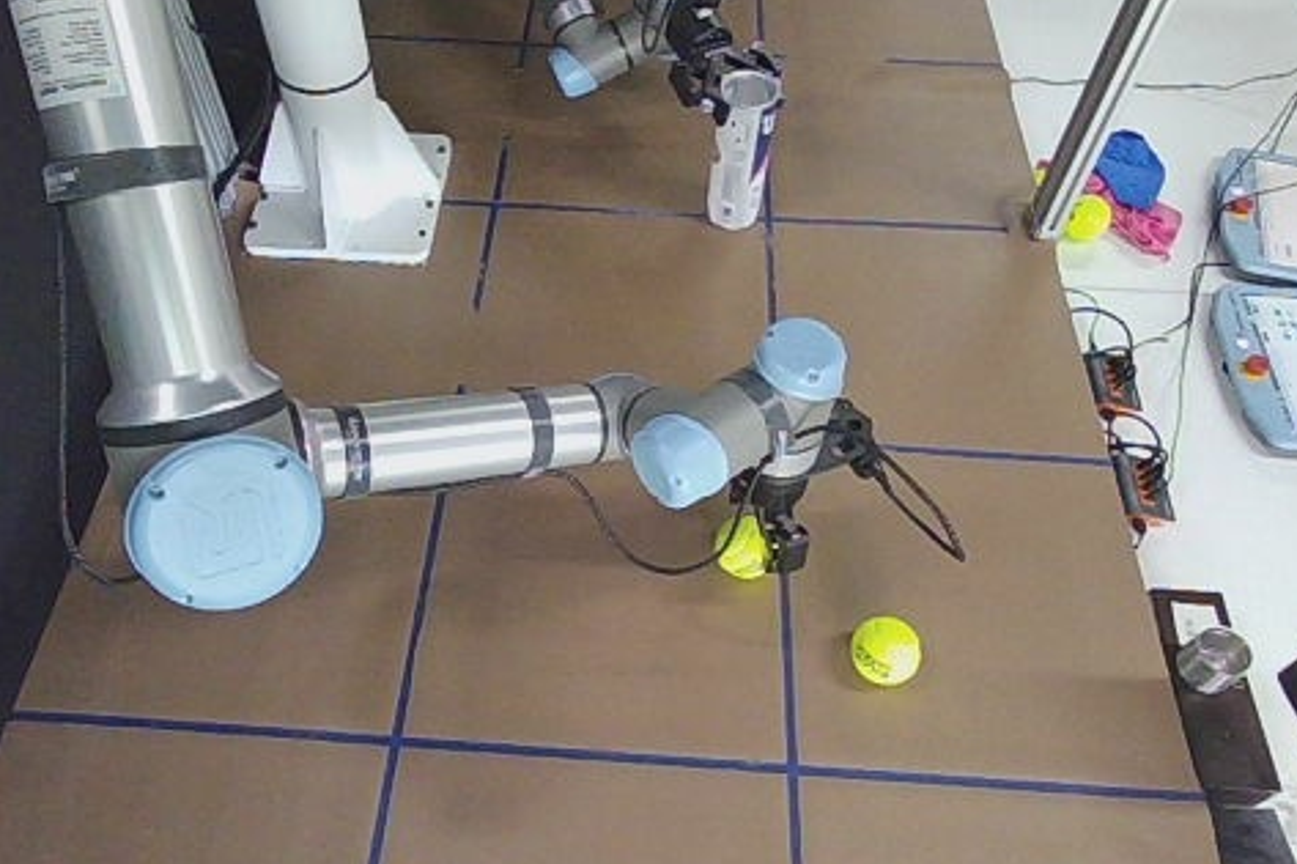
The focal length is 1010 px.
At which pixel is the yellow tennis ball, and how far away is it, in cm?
(887, 648), 101.9 cm
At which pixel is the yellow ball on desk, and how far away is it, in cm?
(1089, 220), 154.9 cm
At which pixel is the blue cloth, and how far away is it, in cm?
(1128, 163), 168.1 cm
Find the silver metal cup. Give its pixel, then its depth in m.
(1213, 659), 1.088 m
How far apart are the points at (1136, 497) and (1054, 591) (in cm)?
25.3
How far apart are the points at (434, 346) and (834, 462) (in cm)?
58.3
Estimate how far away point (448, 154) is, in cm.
153.3
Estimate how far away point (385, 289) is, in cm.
138.8
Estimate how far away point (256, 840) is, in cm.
97.1
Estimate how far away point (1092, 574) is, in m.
1.133
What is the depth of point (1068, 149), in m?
1.332
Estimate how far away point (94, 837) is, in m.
0.972
